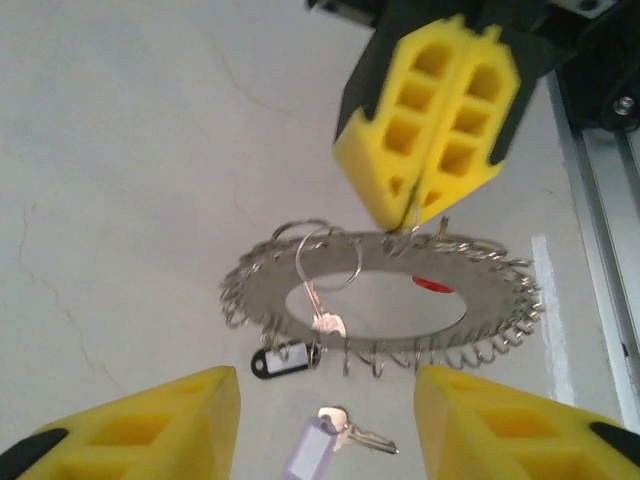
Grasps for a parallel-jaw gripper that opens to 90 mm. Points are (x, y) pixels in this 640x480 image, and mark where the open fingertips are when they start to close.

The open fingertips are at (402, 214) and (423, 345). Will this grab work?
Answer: Yes

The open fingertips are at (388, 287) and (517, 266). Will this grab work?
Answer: No

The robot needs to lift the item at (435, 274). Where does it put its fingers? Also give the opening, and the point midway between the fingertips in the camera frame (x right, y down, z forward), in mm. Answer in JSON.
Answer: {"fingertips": [[374, 325], [381, 228]], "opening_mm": 41, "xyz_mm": [23, 14, 158]}

